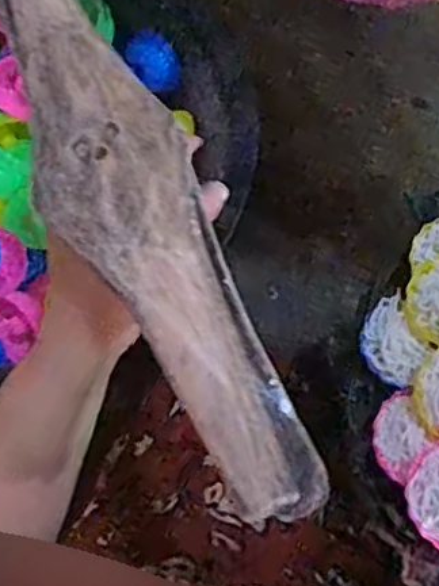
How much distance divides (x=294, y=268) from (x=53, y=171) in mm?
651

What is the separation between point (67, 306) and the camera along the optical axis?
14.18 inches

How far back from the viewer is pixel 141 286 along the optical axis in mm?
291

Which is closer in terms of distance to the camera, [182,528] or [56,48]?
[56,48]

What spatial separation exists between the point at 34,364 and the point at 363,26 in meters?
0.75

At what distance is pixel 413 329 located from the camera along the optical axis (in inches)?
18.77

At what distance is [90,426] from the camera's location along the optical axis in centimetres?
41.8

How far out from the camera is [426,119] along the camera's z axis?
3.330 ft

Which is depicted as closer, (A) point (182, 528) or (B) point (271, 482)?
(B) point (271, 482)

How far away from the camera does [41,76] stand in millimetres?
329

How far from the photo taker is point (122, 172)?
30.6 cm

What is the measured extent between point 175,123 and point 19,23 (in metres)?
0.10

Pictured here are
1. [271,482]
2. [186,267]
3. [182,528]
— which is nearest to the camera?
[271,482]

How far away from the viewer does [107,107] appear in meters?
0.32

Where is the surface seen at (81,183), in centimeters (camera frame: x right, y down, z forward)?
(-5.6, -4.5, 30.9)

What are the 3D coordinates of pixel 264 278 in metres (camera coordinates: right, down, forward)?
(0.056, -0.019, 0.922)

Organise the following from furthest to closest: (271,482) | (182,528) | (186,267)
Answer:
1. (182,528)
2. (186,267)
3. (271,482)

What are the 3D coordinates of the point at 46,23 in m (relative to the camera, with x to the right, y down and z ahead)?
(-0.078, -0.122, 0.338)

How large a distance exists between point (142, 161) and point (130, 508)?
1.350 ft

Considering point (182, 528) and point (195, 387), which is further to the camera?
point (182, 528)

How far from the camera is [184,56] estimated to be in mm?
648

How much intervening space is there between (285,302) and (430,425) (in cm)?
48.8

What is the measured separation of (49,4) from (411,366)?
11.79 inches
